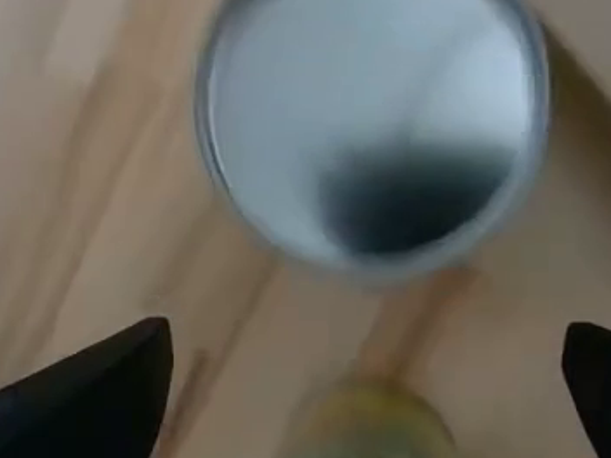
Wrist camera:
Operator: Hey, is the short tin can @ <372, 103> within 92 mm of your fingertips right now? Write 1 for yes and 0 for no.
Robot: 1
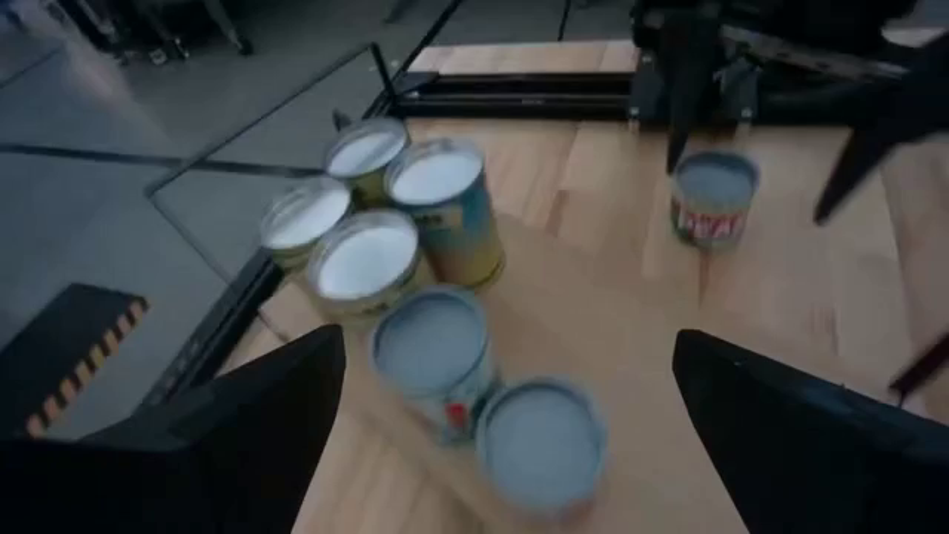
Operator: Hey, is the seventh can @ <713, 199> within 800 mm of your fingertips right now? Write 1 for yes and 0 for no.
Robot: 1
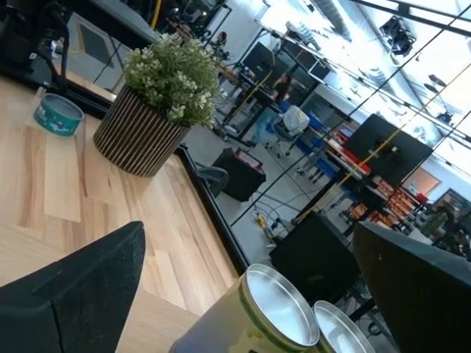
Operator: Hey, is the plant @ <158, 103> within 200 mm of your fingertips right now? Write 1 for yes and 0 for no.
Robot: 0
